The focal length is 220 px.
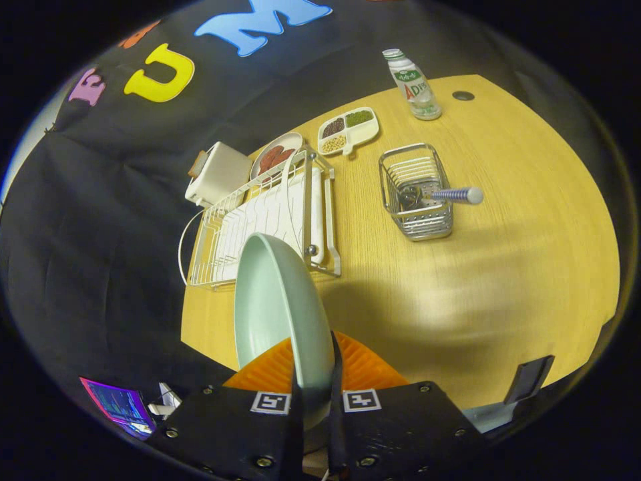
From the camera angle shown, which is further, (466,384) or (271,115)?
(271,115)

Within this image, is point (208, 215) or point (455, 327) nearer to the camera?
point (455, 327)

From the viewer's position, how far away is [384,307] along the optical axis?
26.6 centimetres

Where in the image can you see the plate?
(279,300)

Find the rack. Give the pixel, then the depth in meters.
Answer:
(259,226), 0.498 meters

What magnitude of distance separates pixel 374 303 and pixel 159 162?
1.085 meters

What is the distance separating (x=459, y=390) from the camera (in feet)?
0.503

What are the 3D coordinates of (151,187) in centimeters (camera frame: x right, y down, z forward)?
(-86.9, -32.7, 84.7)

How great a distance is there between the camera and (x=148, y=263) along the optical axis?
0.828 metres

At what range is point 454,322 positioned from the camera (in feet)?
0.669

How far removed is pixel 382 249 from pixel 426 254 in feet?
0.216

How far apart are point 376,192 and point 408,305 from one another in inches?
8.54

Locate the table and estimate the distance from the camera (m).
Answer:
(486, 280), 0.200 m

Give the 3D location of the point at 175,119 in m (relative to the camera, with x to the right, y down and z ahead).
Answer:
(-0.553, -0.542, 0.571)

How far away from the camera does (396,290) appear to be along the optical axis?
0.267 meters

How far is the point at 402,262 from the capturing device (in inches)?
11.01

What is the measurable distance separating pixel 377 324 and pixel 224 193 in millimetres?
531

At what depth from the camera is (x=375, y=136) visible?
0.409 metres

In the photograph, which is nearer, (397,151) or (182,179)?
(397,151)

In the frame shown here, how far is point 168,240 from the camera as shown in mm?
927
